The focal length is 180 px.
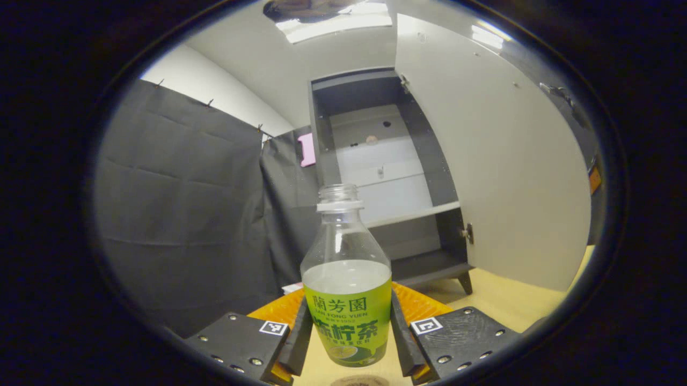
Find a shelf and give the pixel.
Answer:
(413, 215)

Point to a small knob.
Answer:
(465, 233)

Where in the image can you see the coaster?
[358, 381]

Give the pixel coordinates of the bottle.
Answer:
(346, 284)

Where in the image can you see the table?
(510, 300)

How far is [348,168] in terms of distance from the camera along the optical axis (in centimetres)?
40.9

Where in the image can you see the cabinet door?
(494, 161)
